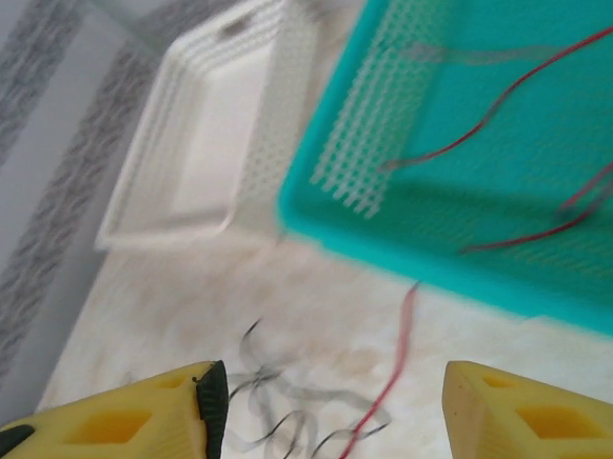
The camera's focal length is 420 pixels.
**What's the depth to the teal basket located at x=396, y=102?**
37.6 centimetres

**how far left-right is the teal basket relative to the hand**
5.9 centimetres right

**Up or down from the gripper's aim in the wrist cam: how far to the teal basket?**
0.9 centimetres up

